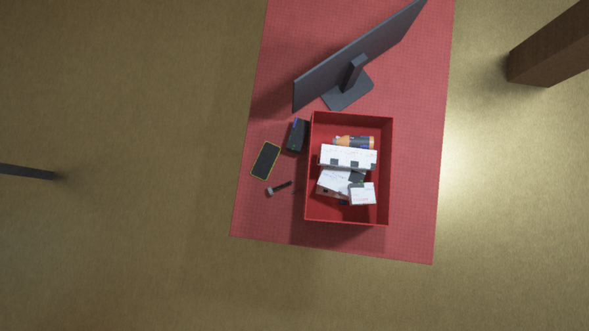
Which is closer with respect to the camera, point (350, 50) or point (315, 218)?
point (350, 50)

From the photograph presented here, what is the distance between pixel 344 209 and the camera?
138.1 centimetres

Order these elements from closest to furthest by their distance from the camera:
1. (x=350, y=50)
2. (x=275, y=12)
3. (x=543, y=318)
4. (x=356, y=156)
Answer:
(x=350, y=50)
(x=356, y=156)
(x=275, y=12)
(x=543, y=318)

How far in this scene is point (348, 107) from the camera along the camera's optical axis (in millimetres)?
1441

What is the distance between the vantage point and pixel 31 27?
2135mm

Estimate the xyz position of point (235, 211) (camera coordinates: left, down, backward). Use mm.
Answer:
(237, 185, -1374)

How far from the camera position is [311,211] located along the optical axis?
137.7cm

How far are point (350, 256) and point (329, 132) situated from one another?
89.0 cm

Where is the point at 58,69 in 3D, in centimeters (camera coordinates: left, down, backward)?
(143.8, -58.8, -210.3)

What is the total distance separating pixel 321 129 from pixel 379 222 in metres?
0.440

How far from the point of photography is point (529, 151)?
2.095 m

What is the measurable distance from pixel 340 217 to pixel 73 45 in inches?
77.33

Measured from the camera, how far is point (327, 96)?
56.50 inches

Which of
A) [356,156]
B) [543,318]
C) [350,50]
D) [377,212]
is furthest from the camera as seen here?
[543,318]

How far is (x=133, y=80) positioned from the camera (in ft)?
6.901

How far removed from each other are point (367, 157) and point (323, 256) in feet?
2.994

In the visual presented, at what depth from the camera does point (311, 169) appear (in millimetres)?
1400

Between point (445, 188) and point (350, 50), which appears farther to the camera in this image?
point (445, 188)

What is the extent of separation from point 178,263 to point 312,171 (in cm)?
106.9

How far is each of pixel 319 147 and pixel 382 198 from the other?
31.0 centimetres

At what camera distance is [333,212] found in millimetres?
1379

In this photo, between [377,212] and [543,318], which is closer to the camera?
[377,212]

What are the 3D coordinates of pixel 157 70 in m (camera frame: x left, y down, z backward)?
(0.841, -0.583, -2.115)
